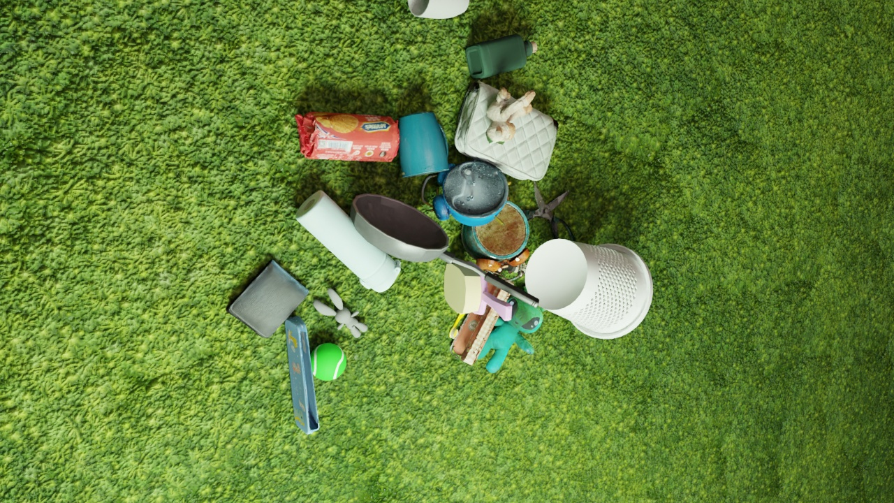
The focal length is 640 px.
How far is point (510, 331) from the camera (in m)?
1.26
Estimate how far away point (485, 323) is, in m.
1.23
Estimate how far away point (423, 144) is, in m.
1.09
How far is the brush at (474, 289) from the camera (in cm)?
114.7
